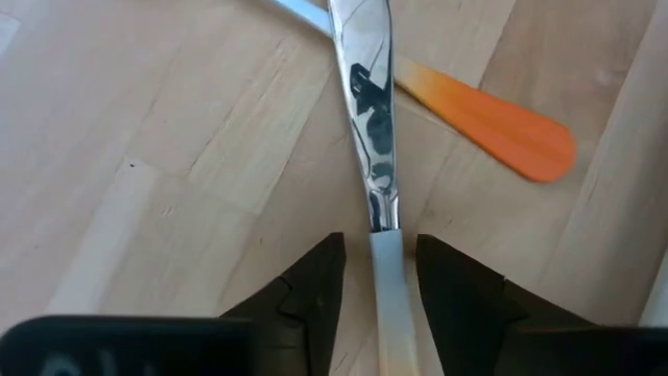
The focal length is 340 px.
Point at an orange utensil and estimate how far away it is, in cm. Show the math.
Pixel: (488, 120)
Edge pixels: (401, 87), (573, 164)
Span in the image = sqrt((573 - 401)^2 + (164 - 87)^2) = 188 px
Actual span: about 5.5 cm
Distance from the camera = focal length * actual span / span in the image = 340 * 5.5 / 188 = 9.9 cm
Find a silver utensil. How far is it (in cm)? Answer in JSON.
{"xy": [367, 115], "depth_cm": 9.1}
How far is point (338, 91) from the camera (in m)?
0.094
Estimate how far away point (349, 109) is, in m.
0.091
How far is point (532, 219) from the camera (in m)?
0.094
